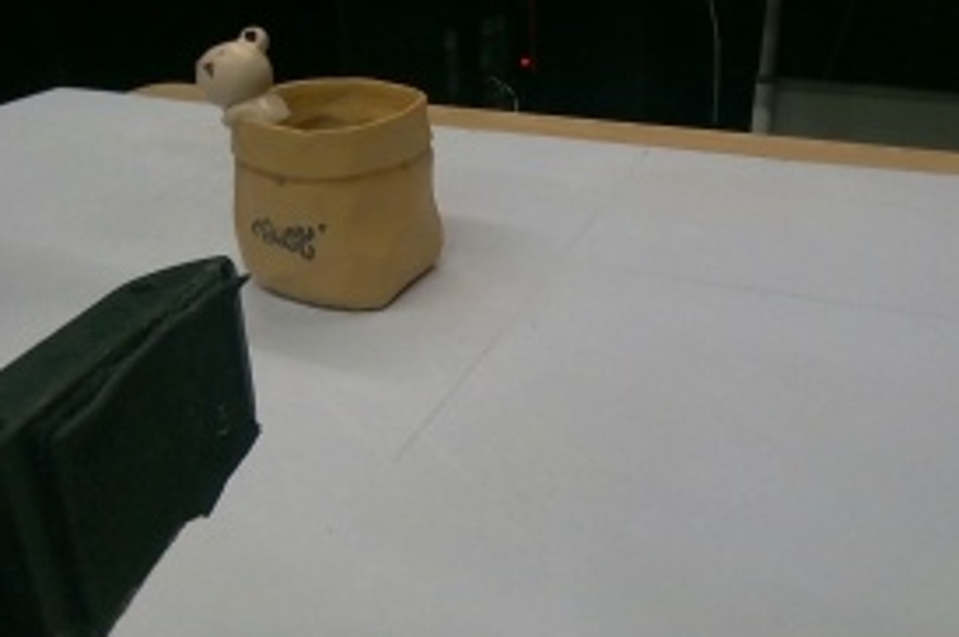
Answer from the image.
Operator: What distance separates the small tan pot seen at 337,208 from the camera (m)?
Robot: around 0.284m
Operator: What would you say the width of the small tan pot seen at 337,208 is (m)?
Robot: around 0.077m
